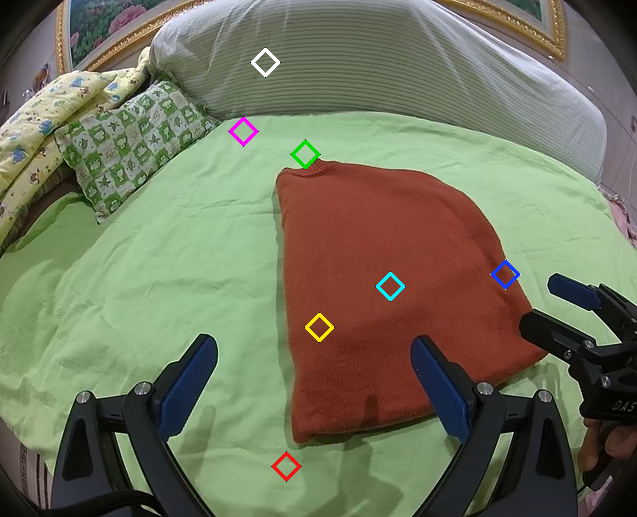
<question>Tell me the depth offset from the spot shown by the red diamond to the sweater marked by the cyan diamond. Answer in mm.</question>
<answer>about 55 mm</answer>
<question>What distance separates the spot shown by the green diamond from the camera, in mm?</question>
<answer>about 373 mm</answer>
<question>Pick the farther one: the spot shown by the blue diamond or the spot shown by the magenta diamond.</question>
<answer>the spot shown by the magenta diamond</answer>
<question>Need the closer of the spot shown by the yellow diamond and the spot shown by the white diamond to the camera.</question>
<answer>the spot shown by the yellow diamond</answer>
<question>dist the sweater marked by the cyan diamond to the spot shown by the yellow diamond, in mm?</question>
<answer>about 63 mm</answer>
